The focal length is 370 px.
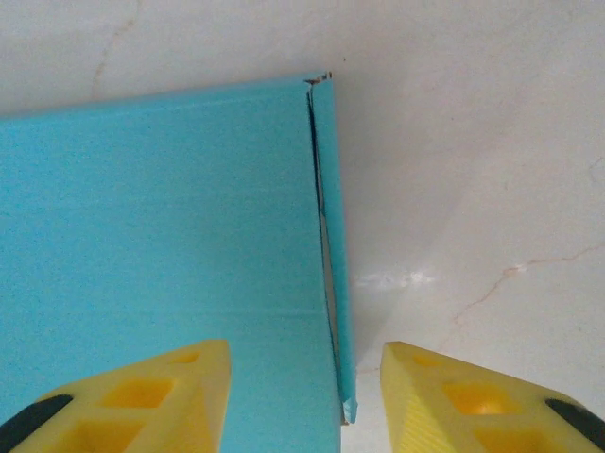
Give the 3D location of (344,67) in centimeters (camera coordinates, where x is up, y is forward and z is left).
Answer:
(5.1, 11.9, -1.4)

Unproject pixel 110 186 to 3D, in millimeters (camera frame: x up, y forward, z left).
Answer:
(14, 132, 68)

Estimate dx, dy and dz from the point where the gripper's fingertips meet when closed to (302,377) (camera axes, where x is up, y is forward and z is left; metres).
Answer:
(-0.027, 0.053, 0.001)

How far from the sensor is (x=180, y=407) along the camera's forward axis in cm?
6.2

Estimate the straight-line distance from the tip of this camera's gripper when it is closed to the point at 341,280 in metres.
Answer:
0.047

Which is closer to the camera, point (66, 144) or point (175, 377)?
point (175, 377)

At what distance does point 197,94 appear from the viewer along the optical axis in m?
0.124

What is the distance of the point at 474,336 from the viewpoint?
6.08 inches

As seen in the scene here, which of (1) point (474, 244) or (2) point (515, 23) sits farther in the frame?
(1) point (474, 244)

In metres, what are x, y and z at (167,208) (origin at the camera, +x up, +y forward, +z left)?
(0.007, 0.131, 0.047)

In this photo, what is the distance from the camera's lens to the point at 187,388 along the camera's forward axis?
2.66 inches

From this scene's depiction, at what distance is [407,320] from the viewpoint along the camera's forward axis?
15.6 cm

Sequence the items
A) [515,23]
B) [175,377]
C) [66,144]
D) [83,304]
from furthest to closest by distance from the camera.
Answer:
1. [83,304]
2. [66,144]
3. [515,23]
4. [175,377]

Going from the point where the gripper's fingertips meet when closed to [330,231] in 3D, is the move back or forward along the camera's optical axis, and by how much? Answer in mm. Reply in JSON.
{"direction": "forward", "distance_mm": 35}

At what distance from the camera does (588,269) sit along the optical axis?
135 millimetres

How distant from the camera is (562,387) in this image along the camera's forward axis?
0.521ft

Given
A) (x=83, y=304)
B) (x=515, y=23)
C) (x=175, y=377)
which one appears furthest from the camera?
(x=83, y=304)

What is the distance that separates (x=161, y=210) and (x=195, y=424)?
0.082 metres

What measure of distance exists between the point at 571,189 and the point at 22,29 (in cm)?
19.7

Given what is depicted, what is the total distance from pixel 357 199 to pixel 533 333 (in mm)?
92

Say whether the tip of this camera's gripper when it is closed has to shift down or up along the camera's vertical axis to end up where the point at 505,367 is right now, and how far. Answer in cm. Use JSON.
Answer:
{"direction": "down", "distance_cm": 2.7}

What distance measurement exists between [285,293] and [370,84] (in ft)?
0.254

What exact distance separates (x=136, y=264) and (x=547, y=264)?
0.155m

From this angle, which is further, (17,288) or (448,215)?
(17,288)

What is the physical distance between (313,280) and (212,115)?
0.065m

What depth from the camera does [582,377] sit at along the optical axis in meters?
0.155

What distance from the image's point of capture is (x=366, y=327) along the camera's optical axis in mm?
160
